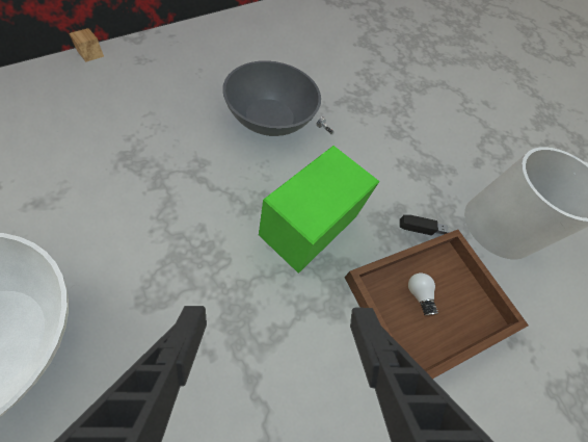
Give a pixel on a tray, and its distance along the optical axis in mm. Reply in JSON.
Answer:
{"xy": [456, 299], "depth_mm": 283}

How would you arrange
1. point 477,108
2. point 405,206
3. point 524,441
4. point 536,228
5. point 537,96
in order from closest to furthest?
point 524,441 → point 536,228 → point 405,206 → point 477,108 → point 537,96

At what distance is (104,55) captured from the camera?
37.2 centimetres

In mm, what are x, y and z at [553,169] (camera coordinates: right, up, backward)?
(244, 48, -304)

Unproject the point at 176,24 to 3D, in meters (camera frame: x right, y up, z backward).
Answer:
(-0.161, 0.267, -0.424)

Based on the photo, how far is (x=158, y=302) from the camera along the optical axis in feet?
0.797

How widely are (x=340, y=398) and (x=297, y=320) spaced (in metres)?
0.064

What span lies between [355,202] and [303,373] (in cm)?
13.7

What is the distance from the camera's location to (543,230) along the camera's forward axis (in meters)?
0.272

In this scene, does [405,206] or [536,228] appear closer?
[536,228]

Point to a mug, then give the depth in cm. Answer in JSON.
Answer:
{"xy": [527, 214], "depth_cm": 27.1}

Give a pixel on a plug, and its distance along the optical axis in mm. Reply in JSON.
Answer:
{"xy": [422, 225], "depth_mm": 306}

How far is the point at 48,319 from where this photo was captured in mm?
217

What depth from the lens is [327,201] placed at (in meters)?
0.241

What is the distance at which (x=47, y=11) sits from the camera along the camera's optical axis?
1.493ft

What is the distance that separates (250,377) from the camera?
0.228 meters

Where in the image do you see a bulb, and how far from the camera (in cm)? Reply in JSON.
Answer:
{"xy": [424, 292], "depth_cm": 26.2}

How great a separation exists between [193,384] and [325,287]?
127 mm

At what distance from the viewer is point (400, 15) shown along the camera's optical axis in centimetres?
52.8

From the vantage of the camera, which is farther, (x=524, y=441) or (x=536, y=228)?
(x=536, y=228)

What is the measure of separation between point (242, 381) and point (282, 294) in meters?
0.072

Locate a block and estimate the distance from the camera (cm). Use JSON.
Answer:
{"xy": [314, 207], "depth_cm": 23.6}

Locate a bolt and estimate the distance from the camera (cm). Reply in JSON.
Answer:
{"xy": [324, 125], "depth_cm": 36.0}
